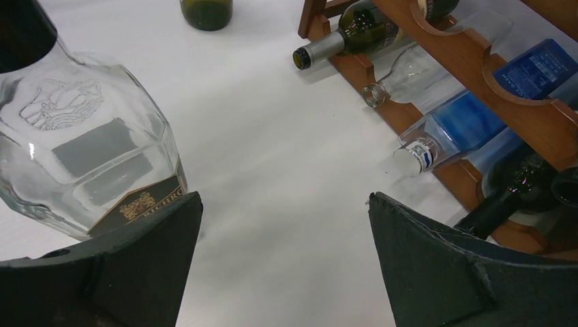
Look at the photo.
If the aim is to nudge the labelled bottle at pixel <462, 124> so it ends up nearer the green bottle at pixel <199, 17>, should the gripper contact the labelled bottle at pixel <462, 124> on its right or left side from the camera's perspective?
Right
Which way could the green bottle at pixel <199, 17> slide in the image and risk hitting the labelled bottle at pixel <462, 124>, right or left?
Right
